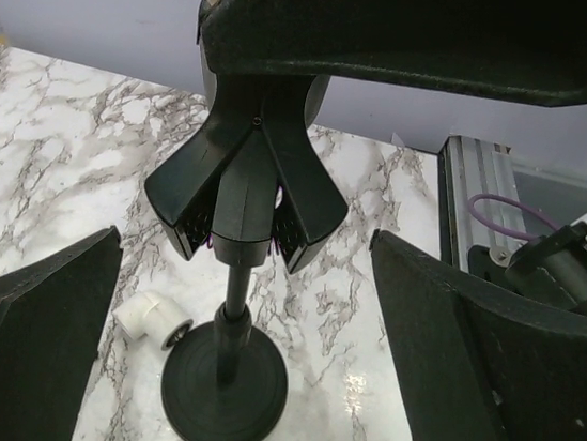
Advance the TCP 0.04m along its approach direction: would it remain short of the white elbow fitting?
Yes.
